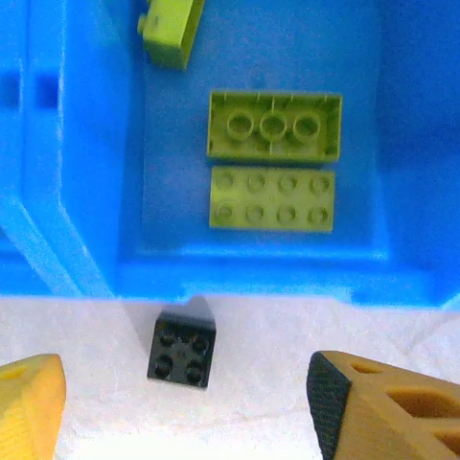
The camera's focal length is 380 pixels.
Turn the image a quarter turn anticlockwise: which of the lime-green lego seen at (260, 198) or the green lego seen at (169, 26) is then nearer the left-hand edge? the green lego
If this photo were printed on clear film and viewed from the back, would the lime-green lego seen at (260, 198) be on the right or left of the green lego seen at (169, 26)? left
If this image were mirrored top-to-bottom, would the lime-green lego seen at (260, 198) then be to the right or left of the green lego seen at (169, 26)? right
